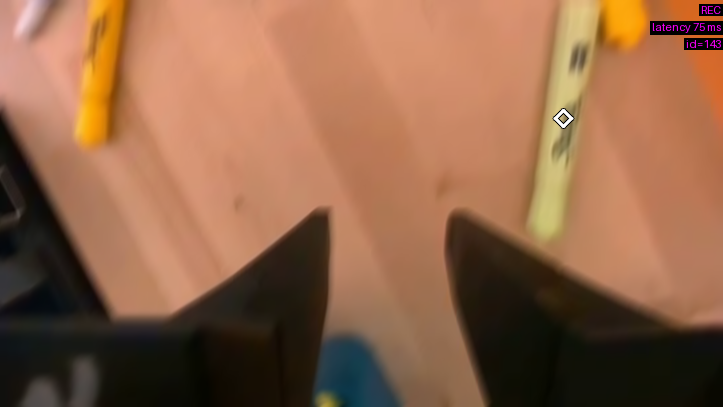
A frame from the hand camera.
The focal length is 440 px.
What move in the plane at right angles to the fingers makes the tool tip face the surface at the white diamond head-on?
right by 9.3 centimetres, up by 0.2 centimetres

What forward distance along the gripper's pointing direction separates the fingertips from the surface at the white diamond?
11.5 centimetres

